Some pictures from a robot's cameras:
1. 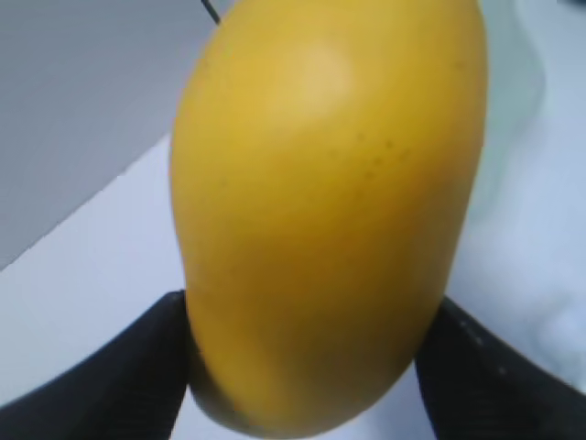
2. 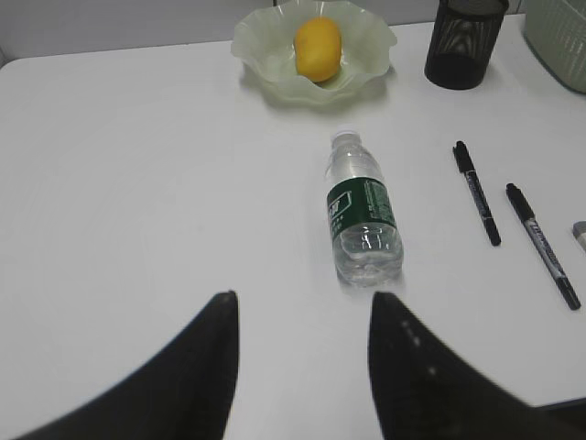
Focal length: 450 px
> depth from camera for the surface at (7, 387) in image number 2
13.7 in.
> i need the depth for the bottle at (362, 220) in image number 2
15.0 in.
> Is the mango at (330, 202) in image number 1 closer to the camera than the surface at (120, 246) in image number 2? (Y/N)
Y.
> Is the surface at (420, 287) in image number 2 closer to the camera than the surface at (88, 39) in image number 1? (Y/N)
N.
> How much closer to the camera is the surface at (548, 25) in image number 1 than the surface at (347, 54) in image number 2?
12.8 in.
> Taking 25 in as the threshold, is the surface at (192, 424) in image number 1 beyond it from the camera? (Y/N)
N.
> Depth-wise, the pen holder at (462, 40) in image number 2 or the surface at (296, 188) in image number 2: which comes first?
The surface at (296, 188) in image number 2.
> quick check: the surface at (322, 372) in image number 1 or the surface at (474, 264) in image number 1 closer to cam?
The surface at (322, 372) in image number 1.
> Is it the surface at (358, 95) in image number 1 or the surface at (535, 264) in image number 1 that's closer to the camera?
The surface at (358, 95) in image number 1.
